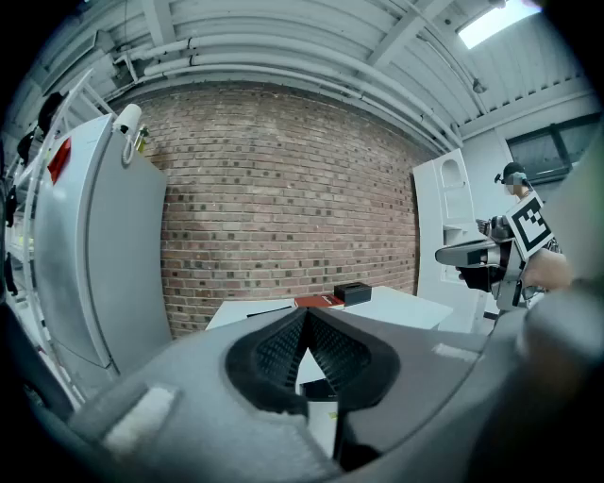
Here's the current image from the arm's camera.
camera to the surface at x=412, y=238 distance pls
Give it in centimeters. The depth of the surface at x=412, y=238 is 125.9 cm.
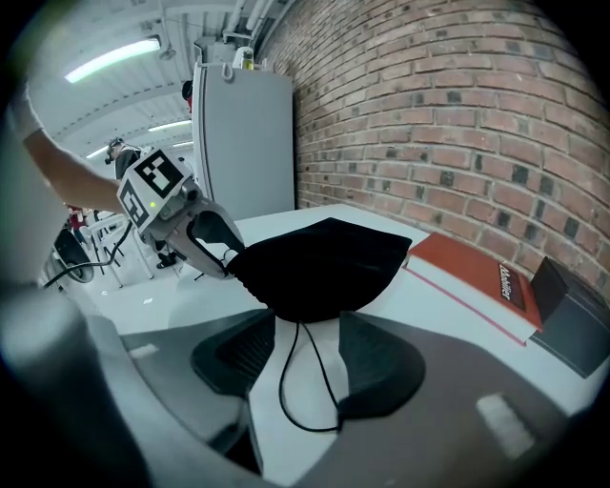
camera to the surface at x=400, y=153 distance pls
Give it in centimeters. The depth of the surface at x=400, y=153 is 37.0 cm.
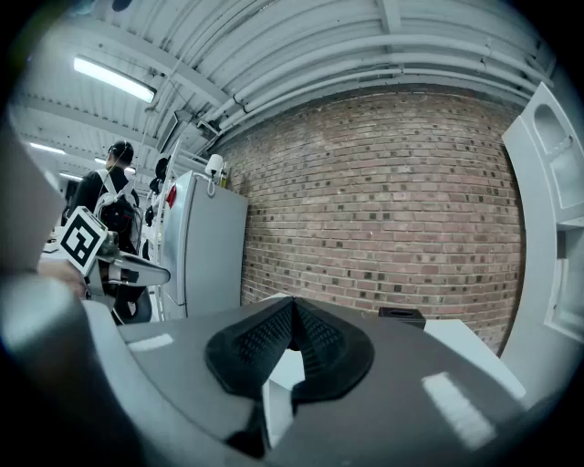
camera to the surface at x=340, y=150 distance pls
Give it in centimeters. The depth of the surface at x=340, y=150 is 86.7 cm.
